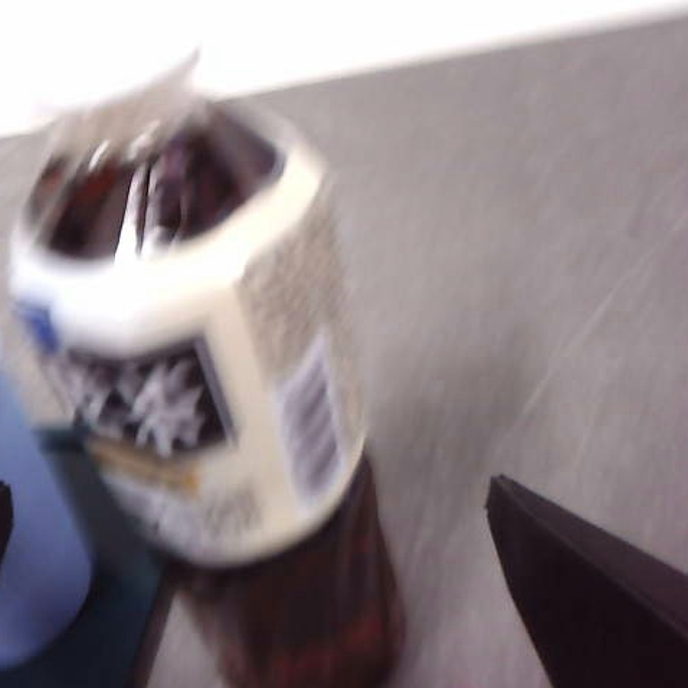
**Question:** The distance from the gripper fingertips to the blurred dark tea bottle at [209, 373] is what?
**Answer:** ~2.6cm.

